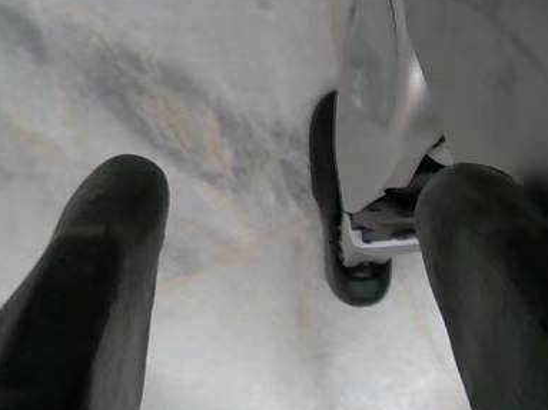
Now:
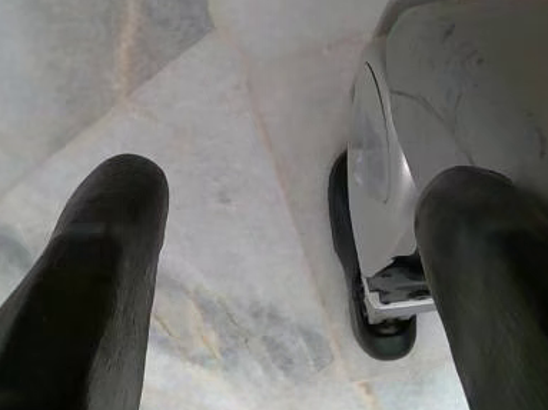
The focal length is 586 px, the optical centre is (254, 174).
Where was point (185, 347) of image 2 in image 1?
[196, 161]
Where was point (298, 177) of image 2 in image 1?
out of view
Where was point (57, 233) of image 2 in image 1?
on the gripper
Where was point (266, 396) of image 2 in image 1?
[273, 225]
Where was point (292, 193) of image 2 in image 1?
[337, 8]
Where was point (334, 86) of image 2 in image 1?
out of view
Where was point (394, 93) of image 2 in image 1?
moved
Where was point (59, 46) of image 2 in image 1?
out of view
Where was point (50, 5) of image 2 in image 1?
out of view
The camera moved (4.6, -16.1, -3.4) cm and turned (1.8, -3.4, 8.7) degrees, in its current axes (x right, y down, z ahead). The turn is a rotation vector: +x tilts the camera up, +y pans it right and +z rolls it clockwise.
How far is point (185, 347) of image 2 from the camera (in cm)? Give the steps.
Same point in image 1: (196, 161)
Lens distortion: small
Without the rotation = (196, 161) rotated by (-1.8, 3.4, -8.7) degrees = (231, 186)
Disparity in y = 186 − 347 = -161 px
Pixels from centre = 186 − 174 = 12 px
Depth = (focal length × move down − pixels from centre × move ahead) ÷ disparity = (586 × (-16.1) − 12 × (-3.4)) ÷ (-161) = (-9434.6 − (-40.8)) ÷ (-161) = -9393.8 ÷ (-161) = 58.3 cm
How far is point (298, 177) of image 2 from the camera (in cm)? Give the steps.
Same point in image 1: out of view, so can't triangulate
Depth by eye ≈ 55.0 cm
